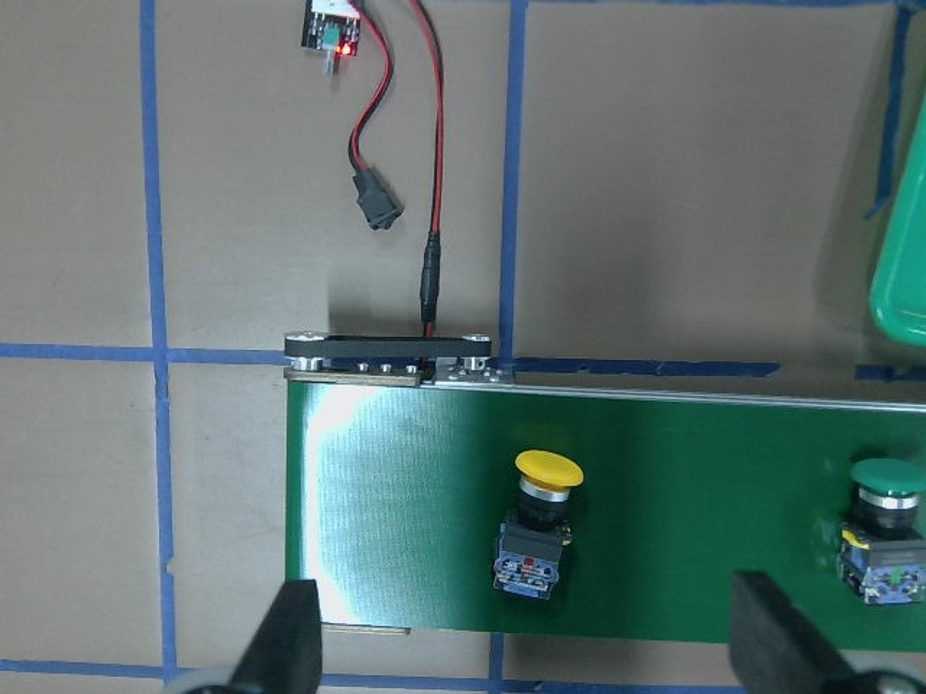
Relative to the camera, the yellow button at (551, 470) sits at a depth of 377 mm.
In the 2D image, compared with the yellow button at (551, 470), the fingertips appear lower.
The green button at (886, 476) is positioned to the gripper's right.
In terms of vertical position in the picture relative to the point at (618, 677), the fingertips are further up.
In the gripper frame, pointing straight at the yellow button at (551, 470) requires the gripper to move down.
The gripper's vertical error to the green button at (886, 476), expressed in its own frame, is 38 mm down.
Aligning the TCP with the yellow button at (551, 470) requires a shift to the right.
